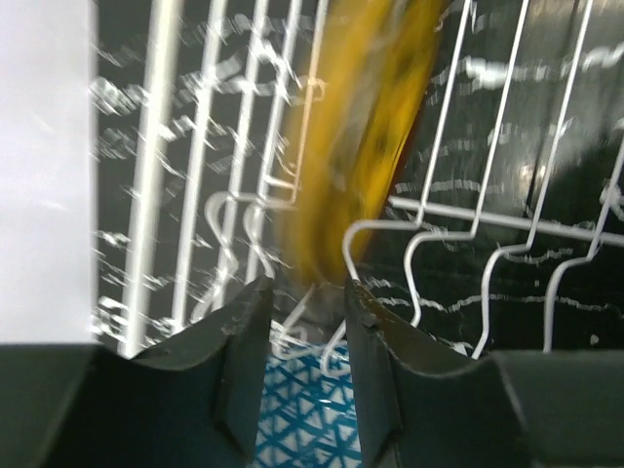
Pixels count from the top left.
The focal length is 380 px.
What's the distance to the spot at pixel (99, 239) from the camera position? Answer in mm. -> 369
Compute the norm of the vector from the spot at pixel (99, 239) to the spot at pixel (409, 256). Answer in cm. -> 29.6
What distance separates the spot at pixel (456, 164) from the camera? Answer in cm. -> 24.1
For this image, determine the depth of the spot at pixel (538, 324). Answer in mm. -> 229
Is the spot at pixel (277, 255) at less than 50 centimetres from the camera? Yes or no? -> Yes.
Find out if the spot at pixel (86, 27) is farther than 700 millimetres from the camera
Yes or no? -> No.
